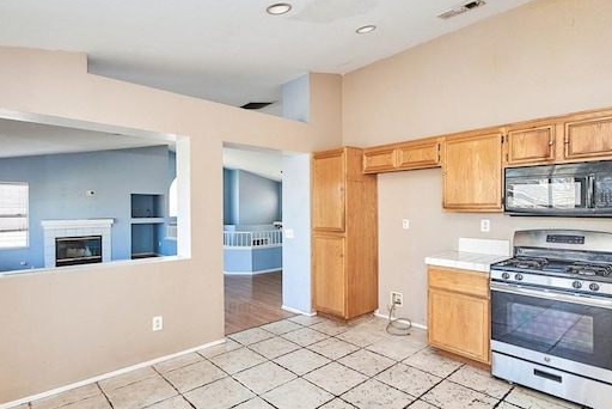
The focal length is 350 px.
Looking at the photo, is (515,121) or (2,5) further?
(515,121)

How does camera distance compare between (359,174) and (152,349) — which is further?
(359,174)

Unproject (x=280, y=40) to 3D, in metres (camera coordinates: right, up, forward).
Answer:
(-0.23, 1.49, 3.23)

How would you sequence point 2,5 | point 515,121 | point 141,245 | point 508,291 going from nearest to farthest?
point 2,5
point 508,291
point 515,121
point 141,245

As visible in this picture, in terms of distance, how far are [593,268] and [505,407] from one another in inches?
46.7

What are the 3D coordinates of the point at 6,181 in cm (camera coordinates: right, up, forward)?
(-606, 46, 713)

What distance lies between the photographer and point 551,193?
9.16 ft

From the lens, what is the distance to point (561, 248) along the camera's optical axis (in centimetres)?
289

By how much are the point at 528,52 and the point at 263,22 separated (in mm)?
2361

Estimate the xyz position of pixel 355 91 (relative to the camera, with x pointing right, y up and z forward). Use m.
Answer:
(0.65, 1.49, 4.69)

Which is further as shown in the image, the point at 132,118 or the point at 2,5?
the point at 132,118

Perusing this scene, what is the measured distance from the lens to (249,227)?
11.6 metres

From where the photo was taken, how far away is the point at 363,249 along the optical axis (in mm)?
4261

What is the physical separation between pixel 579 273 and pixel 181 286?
325 cm

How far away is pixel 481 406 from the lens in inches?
94.8

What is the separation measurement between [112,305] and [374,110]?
3557mm

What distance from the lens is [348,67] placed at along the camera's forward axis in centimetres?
447

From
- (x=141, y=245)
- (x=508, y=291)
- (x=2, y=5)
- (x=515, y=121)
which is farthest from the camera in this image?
(x=141, y=245)

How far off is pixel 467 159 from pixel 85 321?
3580 mm

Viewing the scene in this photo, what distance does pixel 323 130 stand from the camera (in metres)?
4.65

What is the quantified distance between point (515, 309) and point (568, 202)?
0.92 m

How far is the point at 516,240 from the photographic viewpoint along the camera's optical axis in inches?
124

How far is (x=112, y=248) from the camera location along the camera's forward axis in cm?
848
